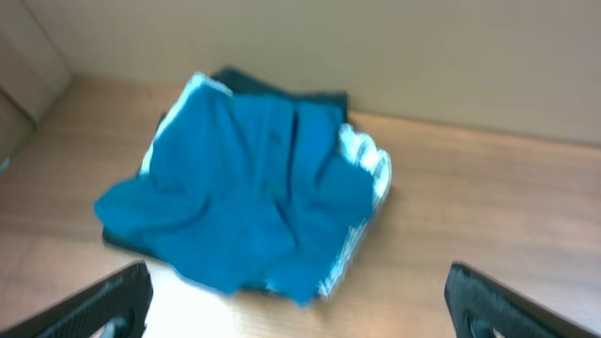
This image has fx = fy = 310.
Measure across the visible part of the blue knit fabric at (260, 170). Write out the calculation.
Real span ≈ 22.6 cm
Opposite edges: (185, 276), (309, 103)
Apparent span = √((309 - 185)² + (276 - 103)²) = 213 px
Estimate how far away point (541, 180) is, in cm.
44.4
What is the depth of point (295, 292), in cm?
26.8
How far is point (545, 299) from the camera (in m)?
0.357
